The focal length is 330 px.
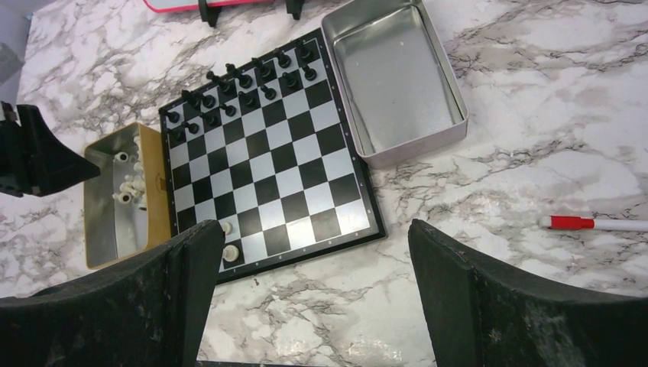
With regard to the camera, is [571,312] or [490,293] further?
[490,293]

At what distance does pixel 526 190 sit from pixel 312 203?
222 mm

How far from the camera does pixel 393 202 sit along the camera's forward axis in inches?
14.43

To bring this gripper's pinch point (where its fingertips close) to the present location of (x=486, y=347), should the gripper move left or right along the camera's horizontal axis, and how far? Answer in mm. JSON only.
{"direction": "right", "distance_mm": 43}

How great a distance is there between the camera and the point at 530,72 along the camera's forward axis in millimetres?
344

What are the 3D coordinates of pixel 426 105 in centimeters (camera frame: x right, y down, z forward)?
(11.3, -9.0, 37.3)

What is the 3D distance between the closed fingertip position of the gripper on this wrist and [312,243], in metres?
0.228

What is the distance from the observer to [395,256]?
0.354 meters

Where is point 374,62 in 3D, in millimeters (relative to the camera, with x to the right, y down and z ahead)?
(59, -152, 408)

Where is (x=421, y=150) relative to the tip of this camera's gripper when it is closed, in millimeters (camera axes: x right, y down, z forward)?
(106, -56, 202)

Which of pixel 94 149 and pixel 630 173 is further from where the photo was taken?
pixel 94 149

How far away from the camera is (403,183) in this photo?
0.367 meters

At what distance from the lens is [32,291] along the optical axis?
54.8 centimetres

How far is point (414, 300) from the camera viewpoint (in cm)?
33.9

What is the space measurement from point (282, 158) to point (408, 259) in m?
0.189

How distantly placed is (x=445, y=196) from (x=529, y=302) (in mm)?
301

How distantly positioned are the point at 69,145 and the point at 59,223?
0.142 meters

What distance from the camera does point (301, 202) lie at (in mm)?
387

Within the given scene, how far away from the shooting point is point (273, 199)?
0.401 meters

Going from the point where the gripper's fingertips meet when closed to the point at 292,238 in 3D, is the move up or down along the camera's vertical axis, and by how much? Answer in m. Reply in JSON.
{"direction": "down", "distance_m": 0.043}

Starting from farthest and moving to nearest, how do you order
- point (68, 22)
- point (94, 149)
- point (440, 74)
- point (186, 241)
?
1. point (68, 22)
2. point (94, 149)
3. point (440, 74)
4. point (186, 241)

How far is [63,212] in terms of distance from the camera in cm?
56.1

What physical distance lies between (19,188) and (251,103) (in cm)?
27.0

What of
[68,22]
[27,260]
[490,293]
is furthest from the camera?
[68,22]

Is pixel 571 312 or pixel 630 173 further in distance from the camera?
pixel 630 173

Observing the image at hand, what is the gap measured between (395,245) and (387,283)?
41 mm

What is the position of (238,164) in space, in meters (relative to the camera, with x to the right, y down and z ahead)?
(-0.113, -0.028, 0.431)
